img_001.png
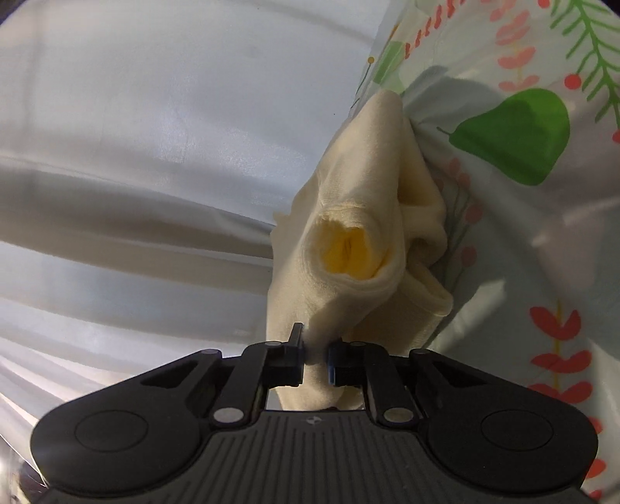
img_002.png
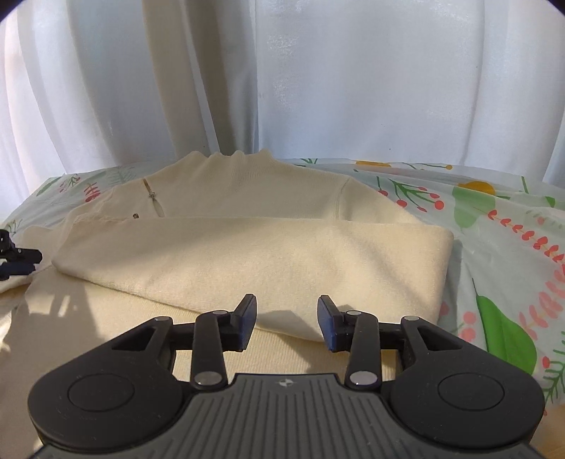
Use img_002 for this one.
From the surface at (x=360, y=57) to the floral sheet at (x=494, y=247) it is 27.7 cm.
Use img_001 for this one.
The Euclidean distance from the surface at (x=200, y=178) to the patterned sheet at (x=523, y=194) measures 42.3 cm.
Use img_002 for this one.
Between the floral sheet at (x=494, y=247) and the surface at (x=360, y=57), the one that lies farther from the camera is the surface at (x=360, y=57).
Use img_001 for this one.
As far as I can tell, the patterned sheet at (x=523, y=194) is 9.2 cm from the camera.
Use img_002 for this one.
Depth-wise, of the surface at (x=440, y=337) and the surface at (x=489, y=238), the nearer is the surface at (x=440, y=337).
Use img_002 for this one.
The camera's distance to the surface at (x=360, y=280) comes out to 18.7 cm.
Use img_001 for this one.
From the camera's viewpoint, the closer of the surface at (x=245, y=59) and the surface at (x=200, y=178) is the surface at (x=245, y=59).
